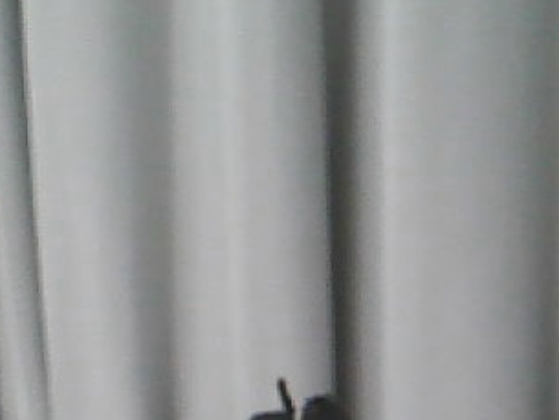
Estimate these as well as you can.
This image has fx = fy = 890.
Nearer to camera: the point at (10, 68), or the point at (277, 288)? point at (277, 288)
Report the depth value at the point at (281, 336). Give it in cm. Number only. 58.6
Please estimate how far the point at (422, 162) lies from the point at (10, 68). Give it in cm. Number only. 36.0
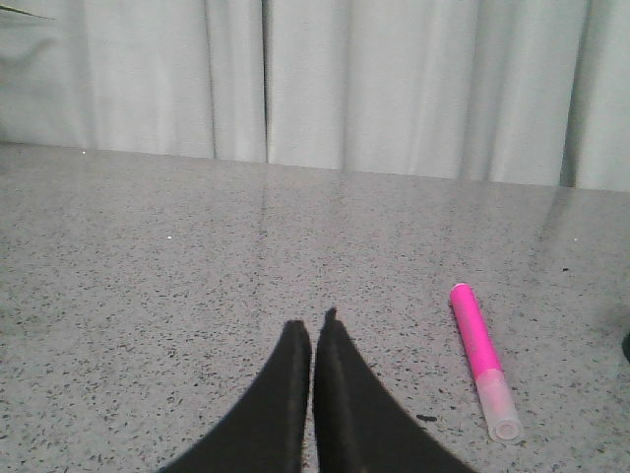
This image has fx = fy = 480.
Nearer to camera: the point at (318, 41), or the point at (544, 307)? point at (544, 307)
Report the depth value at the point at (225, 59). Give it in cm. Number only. 63.4
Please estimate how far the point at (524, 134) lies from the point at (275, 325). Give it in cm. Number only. 48.6
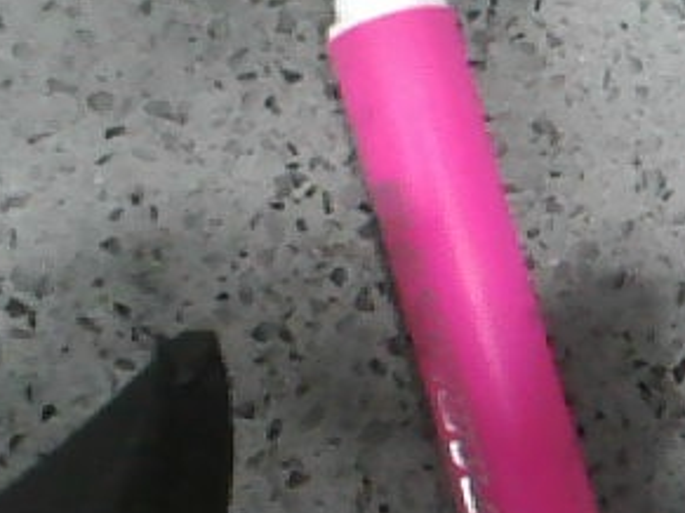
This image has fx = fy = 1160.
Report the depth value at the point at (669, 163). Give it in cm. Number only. 14.7
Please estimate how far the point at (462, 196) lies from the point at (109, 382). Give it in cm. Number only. 4.7
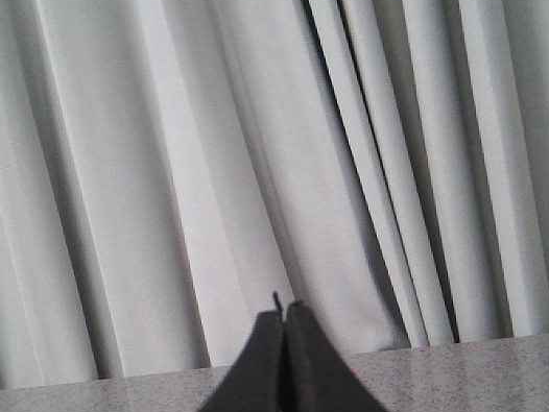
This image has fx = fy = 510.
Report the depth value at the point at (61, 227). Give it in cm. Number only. 68.2
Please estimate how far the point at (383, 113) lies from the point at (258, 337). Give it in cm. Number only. 50.2
